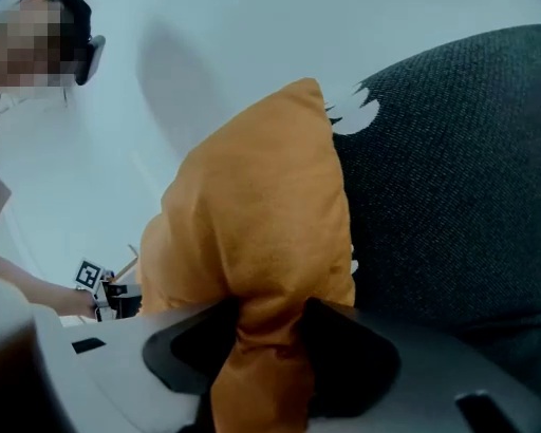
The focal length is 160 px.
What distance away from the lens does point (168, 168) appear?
0.43 m

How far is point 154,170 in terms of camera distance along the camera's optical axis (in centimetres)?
47.6

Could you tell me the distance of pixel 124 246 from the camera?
3.743ft

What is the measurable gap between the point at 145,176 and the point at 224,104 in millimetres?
525

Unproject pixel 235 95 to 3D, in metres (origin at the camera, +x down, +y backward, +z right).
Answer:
(-0.200, -0.225, -0.058)

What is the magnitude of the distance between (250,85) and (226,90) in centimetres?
5.0

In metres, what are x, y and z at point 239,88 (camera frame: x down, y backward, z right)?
(-0.206, -0.214, -0.050)

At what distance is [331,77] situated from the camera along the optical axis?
151 mm

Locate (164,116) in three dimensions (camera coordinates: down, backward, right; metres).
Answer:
(-0.249, -0.318, -0.263)

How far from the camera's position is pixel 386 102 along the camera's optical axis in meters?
0.10

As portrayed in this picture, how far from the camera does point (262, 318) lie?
82mm

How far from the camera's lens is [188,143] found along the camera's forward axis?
0.33 meters

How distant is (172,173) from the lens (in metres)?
0.43

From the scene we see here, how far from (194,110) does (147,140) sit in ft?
0.89

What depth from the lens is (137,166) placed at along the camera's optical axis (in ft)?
1.76
